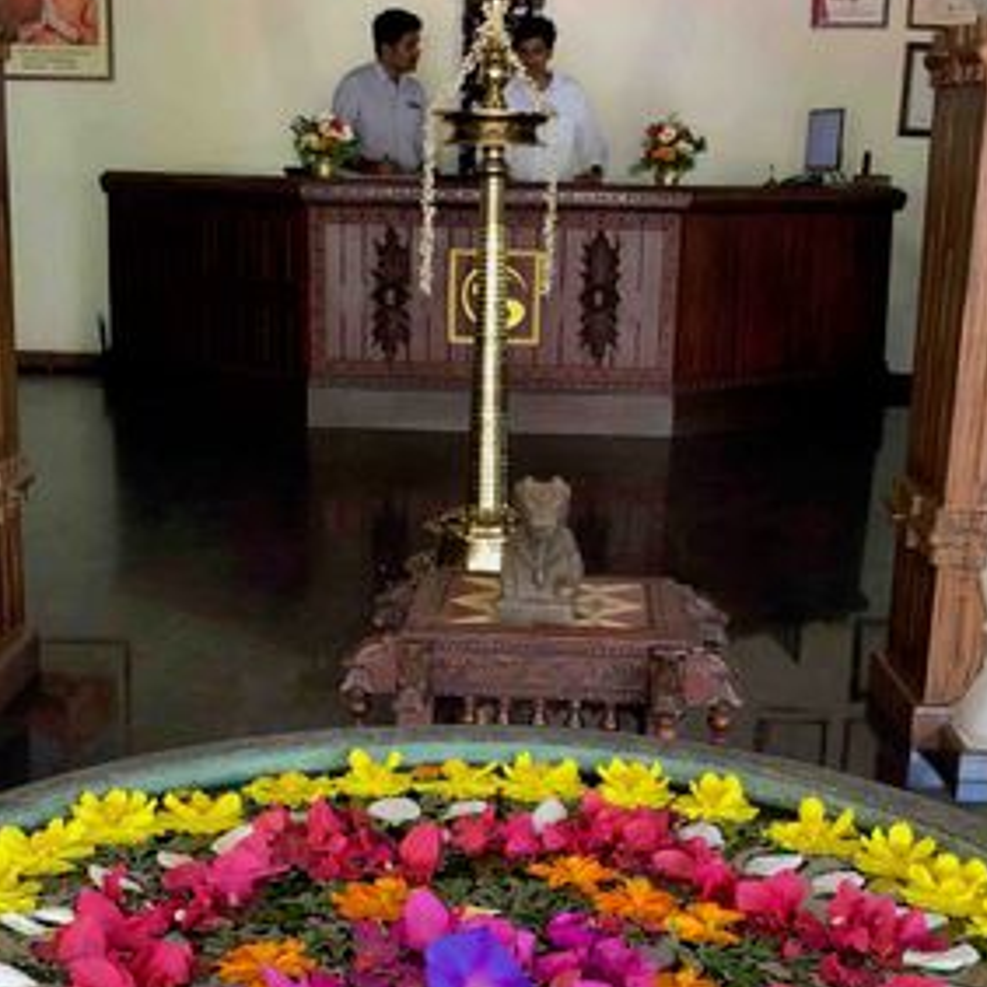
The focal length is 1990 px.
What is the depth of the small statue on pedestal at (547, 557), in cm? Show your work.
Edge pixels: (542, 478), (542, 620)
Actual size ≈ 29.1 cm
Apparent size = 620 - 478 = 142 px
Distance from the camera = focal length × actual size / apparent size = 1990 × 29.1 / 142 = 407.8 cm
